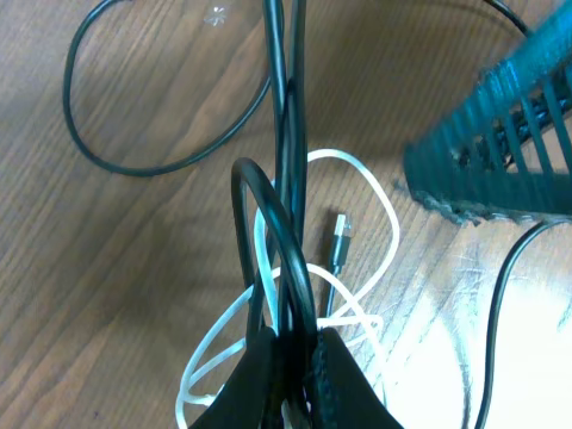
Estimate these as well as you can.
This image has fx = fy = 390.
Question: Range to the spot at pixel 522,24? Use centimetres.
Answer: 25.1 centimetres or so.

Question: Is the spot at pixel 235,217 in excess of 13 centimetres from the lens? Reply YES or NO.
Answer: YES

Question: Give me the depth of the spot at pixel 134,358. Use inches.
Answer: That's 9.4 inches.

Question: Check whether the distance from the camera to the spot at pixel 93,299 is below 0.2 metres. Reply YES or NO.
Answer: NO

